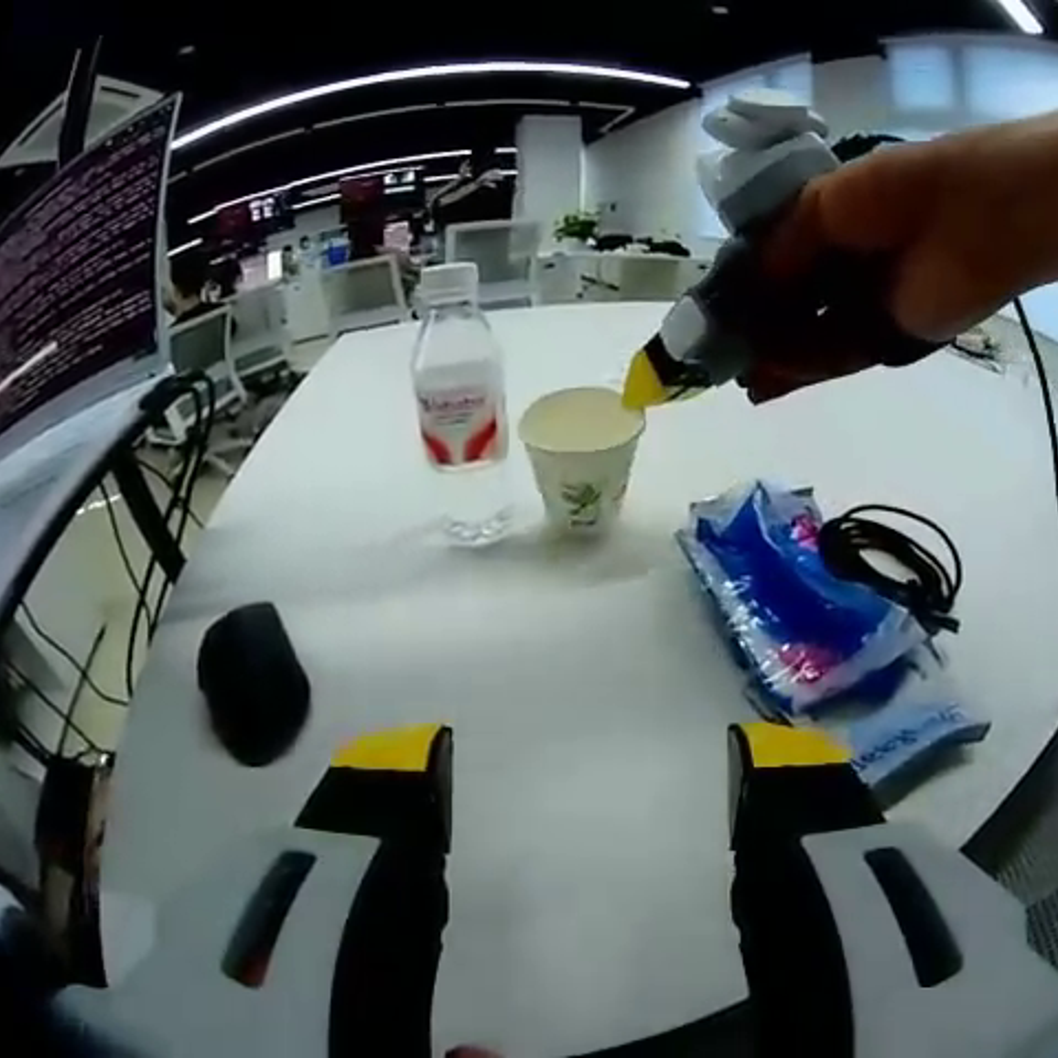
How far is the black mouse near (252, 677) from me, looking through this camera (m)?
About 0.182 m.
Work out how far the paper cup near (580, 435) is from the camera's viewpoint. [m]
0.282 m, roughly.
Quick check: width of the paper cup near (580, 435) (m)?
I'd put it at 0.069 m.
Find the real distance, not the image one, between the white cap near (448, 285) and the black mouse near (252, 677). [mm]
Around 229 mm, point to point.
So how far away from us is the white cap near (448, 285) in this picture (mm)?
About 216 mm.
